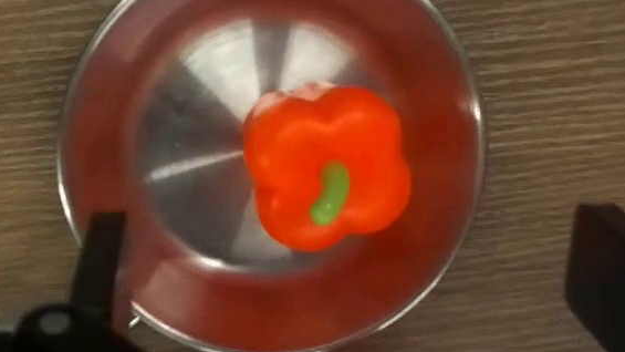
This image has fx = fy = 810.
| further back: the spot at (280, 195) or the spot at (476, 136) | the spot at (476, 136) |
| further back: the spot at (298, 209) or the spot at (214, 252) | the spot at (214, 252) |
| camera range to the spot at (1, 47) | 270 millimeters |
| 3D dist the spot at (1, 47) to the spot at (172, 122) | 65 millimeters |
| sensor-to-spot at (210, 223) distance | 287 millimeters |
